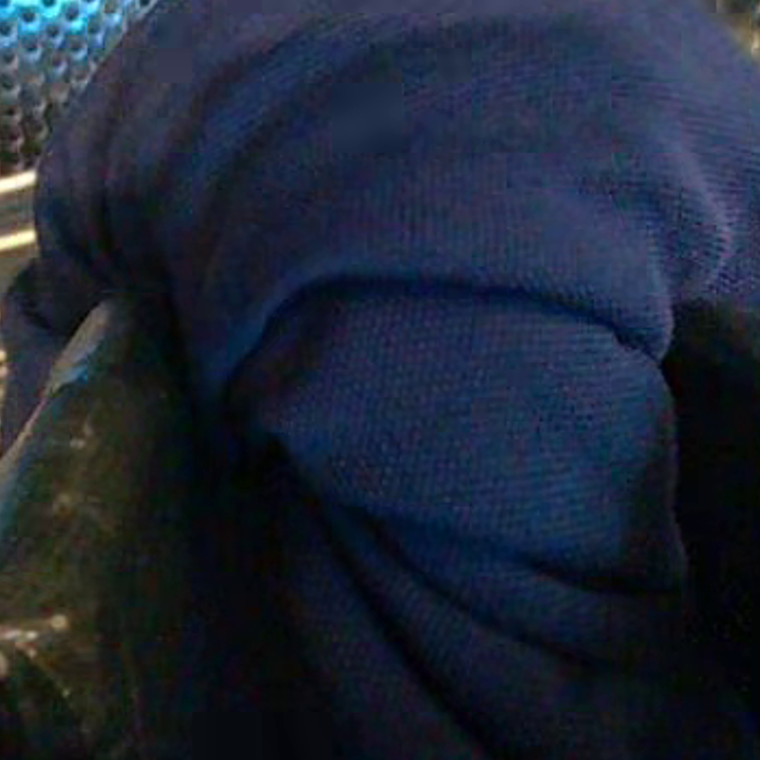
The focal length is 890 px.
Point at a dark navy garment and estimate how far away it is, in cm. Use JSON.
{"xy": [426, 153], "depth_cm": 7.6}
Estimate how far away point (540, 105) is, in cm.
7.9
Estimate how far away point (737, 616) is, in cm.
7.3
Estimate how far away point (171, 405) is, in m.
0.078
